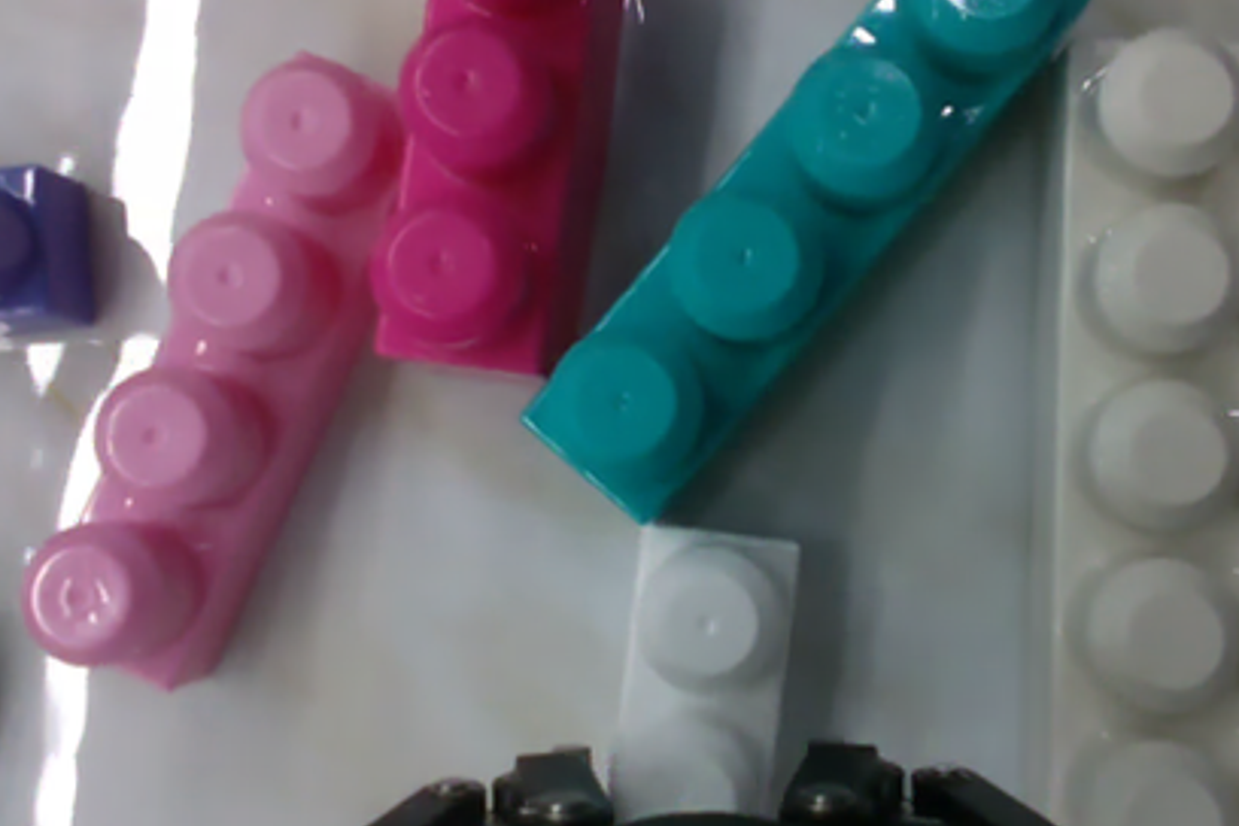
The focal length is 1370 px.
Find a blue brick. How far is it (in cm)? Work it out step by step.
Position in the image: (842, 171)
Endpoints: (750, 146), (880, 256)
Size in pixels = √((880 − 750)² + (256 − 146)²) = 170 px
True size ≈ 3.1 cm
Distance = focal length × true size ÷ size in pixels = 1370 × 3.1 ÷ 170 = 25.0 cm
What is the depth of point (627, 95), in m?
0.293
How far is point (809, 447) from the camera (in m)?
0.286
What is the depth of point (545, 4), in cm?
25.2
